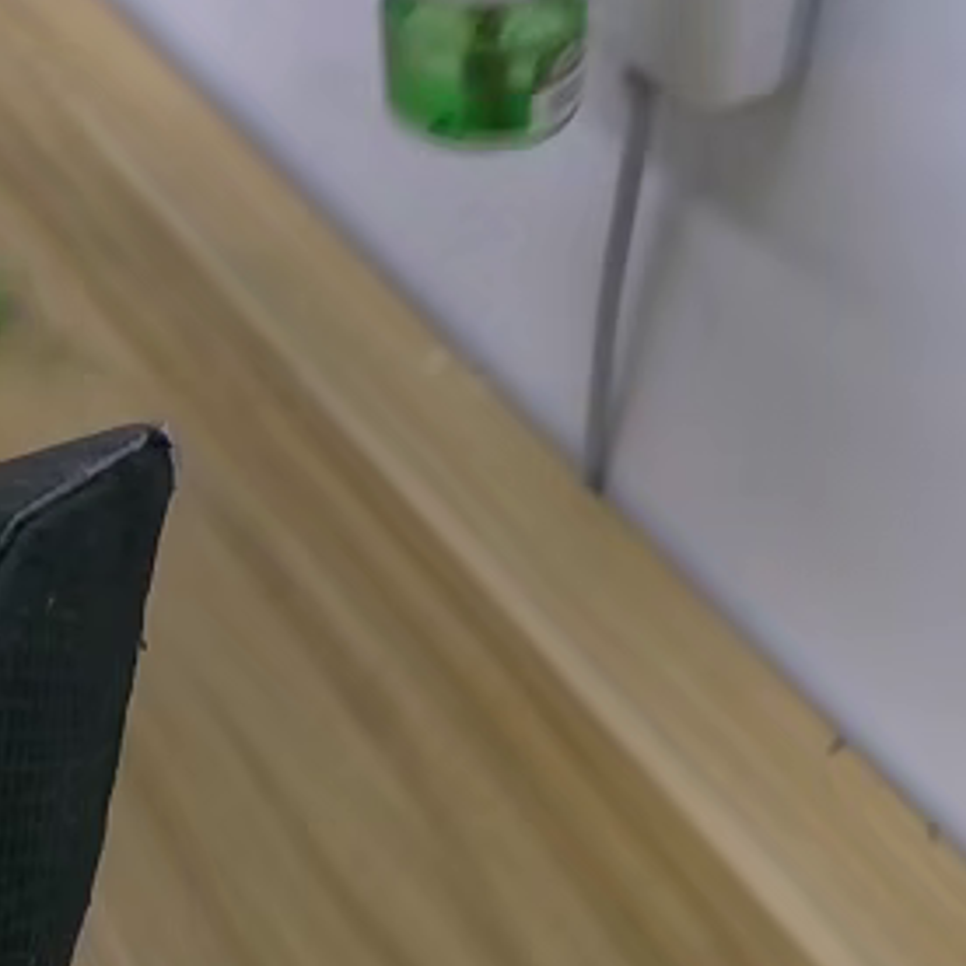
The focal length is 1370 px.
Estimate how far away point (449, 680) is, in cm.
39.7
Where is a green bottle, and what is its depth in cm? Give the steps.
Location: (481, 71)
Opposite edges: (385, 65), (581, 69)
Span in the image = √((581 - 385)² + (69 - 65)²) = 196 px
Physical span ≈ 4.2 cm
Distance = focal length · physical span / span in the image = 1370 · 4.2 / 196 = 29.4 cm
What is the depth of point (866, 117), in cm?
30.7
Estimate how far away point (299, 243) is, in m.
0.553
